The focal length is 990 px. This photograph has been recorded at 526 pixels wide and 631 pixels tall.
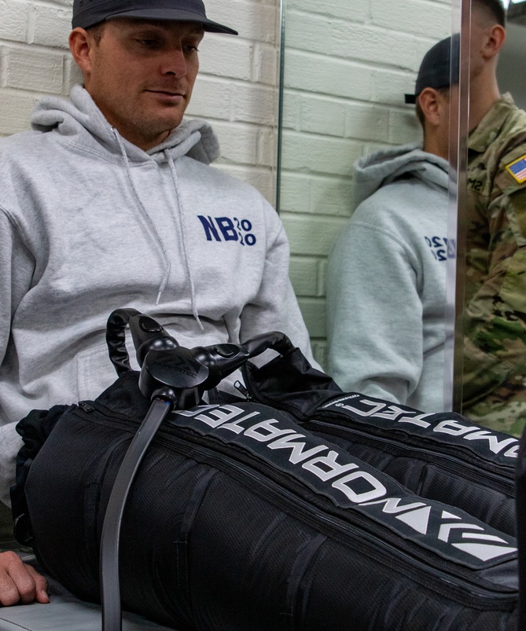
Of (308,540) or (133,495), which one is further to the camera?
(133,495)

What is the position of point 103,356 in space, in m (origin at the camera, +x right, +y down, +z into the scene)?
(-0.24, 0.06, 1.46)

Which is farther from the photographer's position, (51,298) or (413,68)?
(413,68)

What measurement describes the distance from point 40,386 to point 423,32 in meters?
0.96

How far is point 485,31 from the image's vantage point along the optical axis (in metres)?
1.69

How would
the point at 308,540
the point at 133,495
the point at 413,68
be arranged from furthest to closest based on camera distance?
the point at 413,68 → the point at 133,495 → the point at 308,540

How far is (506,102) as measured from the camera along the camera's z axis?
176 cm

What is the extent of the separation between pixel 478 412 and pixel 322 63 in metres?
0.75

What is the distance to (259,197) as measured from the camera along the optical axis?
5.80ft

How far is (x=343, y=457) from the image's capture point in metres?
0.99

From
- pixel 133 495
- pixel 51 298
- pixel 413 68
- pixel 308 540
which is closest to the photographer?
pixel 308 540

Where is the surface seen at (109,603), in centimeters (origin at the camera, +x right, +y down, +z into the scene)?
(-14, 27, 93)

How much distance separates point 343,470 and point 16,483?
52 centimetres

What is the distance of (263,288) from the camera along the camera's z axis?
67.4 inches

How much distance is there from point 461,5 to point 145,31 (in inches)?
20.5

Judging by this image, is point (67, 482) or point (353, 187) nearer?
point (67, 482)

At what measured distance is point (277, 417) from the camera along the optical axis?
3.63 feet

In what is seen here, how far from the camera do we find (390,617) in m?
0.78

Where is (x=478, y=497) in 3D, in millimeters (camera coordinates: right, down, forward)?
(232, 197, 1062)

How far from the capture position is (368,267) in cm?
185

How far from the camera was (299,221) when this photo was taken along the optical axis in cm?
195

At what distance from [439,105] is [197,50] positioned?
17.3 inches

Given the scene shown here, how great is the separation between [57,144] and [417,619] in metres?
1.04
